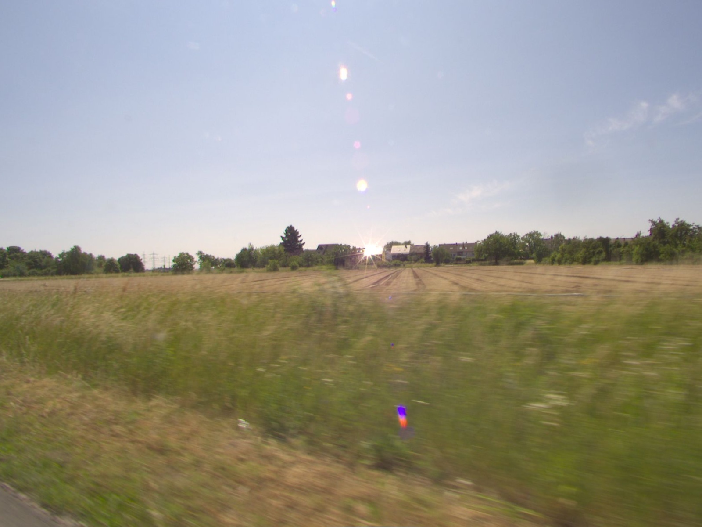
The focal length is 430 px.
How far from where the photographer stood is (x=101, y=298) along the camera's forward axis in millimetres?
9142

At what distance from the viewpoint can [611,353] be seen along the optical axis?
4.65 metres

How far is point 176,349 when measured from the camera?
6.51 m

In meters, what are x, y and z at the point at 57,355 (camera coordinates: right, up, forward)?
(-4.95, -1.51, 7.58)

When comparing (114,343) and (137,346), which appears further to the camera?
(114,343)

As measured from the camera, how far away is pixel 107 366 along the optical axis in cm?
665

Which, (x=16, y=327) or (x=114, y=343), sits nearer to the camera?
(x=114, y=343)

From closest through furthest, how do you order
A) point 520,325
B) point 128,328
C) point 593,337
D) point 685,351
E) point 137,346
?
point 685,351 → point 593,337 → point 520,325 → point 137,346 → point 128,328

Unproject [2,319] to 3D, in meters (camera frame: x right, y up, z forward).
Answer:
(-7.71, -1.19, 10.02)

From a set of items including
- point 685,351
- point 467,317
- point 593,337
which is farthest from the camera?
point 467,317

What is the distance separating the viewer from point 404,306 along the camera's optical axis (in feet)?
21.5

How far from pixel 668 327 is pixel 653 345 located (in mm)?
284

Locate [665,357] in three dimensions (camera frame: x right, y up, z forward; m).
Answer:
(3.24, -0.93, 4.23)

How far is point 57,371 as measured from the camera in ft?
23.0

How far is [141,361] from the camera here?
6038 mm

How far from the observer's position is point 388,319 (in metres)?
6.58

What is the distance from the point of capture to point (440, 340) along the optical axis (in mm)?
5331

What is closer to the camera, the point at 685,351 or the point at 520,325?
the point at 685,351

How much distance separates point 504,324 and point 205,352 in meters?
4.20

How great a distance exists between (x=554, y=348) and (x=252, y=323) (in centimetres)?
432

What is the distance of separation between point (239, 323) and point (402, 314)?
2605mm

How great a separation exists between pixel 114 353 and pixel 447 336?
4.93 m

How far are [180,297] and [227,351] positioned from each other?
139 inches
